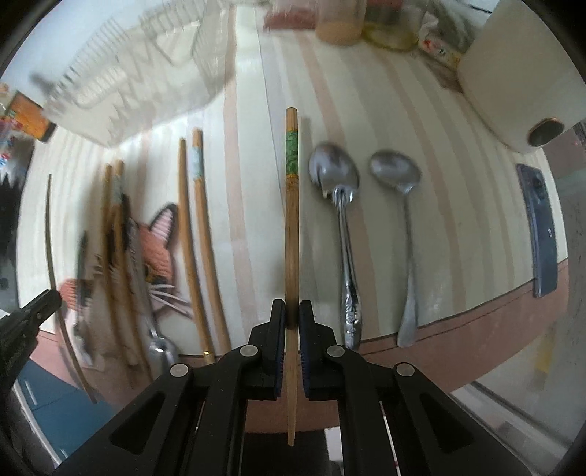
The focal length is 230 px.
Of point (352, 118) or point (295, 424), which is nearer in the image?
point (295, 424)

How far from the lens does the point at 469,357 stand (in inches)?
5.67

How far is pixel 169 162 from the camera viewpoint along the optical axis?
174 millimetres

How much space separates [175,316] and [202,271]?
46mm

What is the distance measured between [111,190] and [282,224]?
0.189 meters

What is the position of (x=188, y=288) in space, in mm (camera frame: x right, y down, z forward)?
(-80, 30, 163)

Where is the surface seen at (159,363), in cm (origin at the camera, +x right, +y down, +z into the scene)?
(-11.7, 10.1, 15.9)

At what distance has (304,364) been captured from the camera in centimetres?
7.8

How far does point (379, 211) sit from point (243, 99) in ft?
0.521

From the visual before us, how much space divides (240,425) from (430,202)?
7.47 inches

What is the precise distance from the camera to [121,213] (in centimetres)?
17.3

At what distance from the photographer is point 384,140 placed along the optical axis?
0.164 meters

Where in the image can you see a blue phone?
[540, 227]

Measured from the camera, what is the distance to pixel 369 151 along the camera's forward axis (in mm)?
164

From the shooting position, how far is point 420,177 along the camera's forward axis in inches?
5.97

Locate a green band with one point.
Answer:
(292, 152)

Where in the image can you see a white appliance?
(513,73)

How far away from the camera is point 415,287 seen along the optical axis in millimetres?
151

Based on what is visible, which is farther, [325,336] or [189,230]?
[189,230]

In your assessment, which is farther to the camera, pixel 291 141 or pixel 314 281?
pixel 314 281
